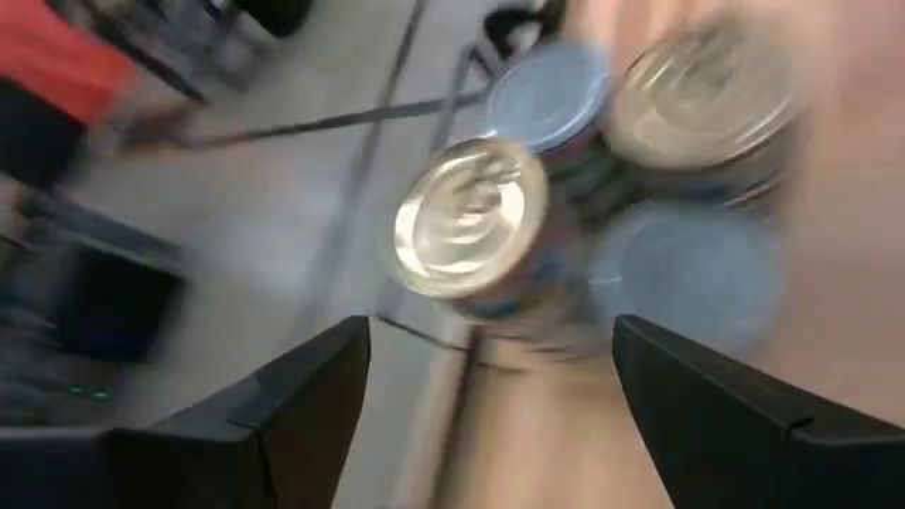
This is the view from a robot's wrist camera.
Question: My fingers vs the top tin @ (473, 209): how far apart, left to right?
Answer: 0.002 m left

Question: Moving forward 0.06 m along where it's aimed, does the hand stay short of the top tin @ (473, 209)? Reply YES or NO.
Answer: YES

